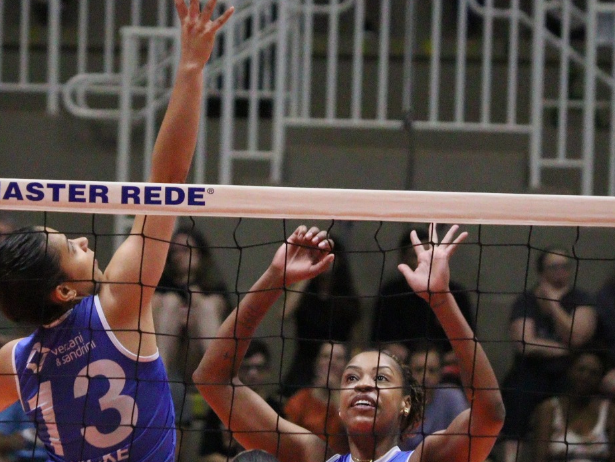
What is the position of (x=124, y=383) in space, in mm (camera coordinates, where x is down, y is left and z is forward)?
(399, 478, 6871)

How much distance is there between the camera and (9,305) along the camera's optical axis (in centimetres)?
690

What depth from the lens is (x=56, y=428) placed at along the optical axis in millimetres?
6921

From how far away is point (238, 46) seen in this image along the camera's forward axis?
52.1ft

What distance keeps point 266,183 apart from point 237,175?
0.37 meters

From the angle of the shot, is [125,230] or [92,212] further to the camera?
[125,230]

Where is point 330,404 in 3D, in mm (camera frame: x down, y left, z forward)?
(765, -103, 11615)

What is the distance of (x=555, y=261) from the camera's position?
1340 cm

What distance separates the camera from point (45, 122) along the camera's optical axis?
1656 centimetres

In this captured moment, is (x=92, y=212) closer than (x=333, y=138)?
Yes

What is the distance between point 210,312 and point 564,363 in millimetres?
1815

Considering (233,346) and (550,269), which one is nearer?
(233,346)

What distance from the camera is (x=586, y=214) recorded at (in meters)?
7.25

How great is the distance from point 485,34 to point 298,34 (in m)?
1.10

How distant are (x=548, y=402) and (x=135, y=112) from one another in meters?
4.40

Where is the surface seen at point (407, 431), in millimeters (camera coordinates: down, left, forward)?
(601, -299, 7888)

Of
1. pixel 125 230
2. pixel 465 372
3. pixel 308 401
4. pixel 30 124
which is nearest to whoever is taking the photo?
pixel 465 372

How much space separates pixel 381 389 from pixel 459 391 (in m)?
4.83

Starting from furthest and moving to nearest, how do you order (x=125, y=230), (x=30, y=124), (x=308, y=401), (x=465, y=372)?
(x=30, y=124) → (x=125, y=230) → (x=308, y=401) → (x=465, y=372)

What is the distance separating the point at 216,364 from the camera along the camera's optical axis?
7329 millimetres

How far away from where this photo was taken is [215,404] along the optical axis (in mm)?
7528

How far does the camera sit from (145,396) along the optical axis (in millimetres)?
6895

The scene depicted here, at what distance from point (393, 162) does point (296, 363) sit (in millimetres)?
2796
